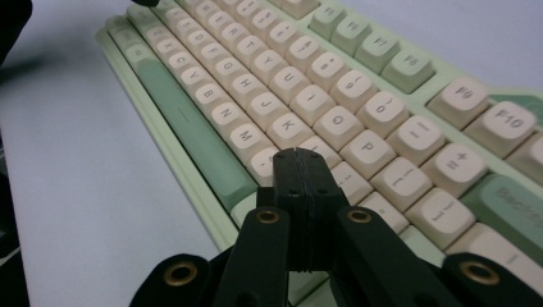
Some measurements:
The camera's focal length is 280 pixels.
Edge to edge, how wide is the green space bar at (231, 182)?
17 millimetres
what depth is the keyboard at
154 millimetres
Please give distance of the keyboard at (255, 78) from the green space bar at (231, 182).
62 millimetres
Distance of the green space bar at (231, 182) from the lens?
126 millimetres
